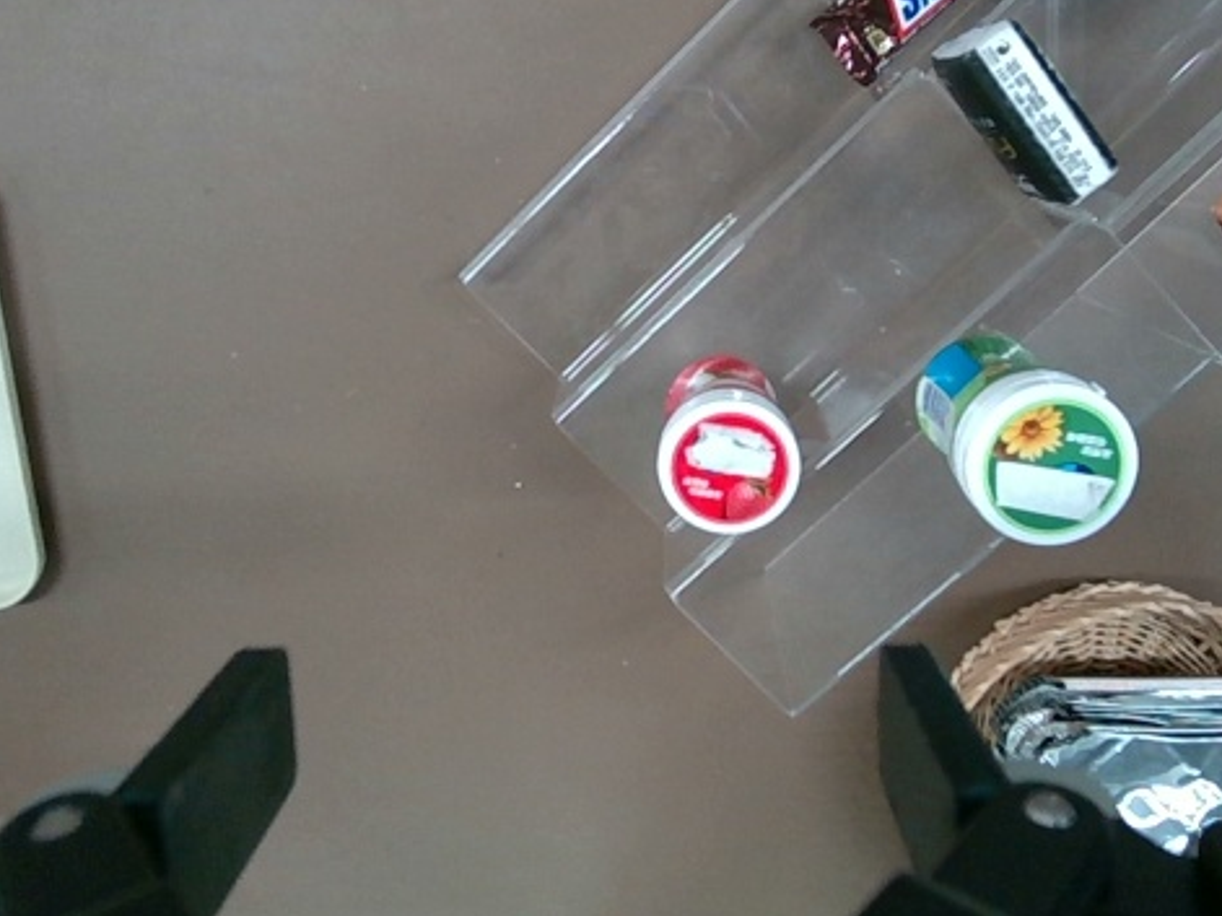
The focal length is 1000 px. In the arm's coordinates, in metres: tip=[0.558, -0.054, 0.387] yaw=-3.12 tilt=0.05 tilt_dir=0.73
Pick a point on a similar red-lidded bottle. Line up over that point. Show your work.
Similar red-lidded bottle: pixel (727, 458)
Where the gripper would land: (661, 314)
Gap right in the picture ≈ 0.028 m
Gap up in the picture ≈ -0.040 m
Picture right, in the arm's axes = (cos(yaw), sin(yaw)) = (cos(-3.12), sin(-3.12)) = (-1.000, -0.022)
Picture up, in the arm's axes = (-sin(yaw), cos(yaw)) = (0.022, -1.000)
Move = gap right × picture right + gap up × picture up = 0.028 × (-1.000, -0.022) + (-0.040) × (0.022, -1.000) = (-0.029, 0.039) m
Target = tip + move = (0.558, -0.054) + (-0.029, 0.039) = (0.529, -0.015) m
Distance to move = √((-0.029)² + 0.039²) = 0.049 m
Lined up already (within 0.02 m)? 0.049 ≥ 0.02, so no
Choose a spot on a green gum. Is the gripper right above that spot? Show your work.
Green gum: pixel (1026, 445)
Where the gripper would land: (661, 314)
Gap right in the picture ≈ 0.120 m
Gap up in the picture ≈ -0.018 m
Picture right, in the arm's axes = (cos(yaw), sin(yaw)) = (cos(-3.12), sin(-3.12)) = (-1.000, -0.022)
Picture up, in the arm's axes = (-sin(yaw), cos(yaw)) = (0.022, -1.000)
Move = gap right × picture right + gap up × picture up = 0.120 × (-1.000, -0.022) + (-0.018) × (0.022, -1.000) = (-0.120, 0.015) m
Target = tip + move = (0.558, -0.054) + (-0.120, 0.015) = (0.438, -0.039) m
Distance to move = √((-0.120)² + 0.015²) = 0.121 m
Lined up (within 0.02 m)? 0.121 ≥ 0.02, so no
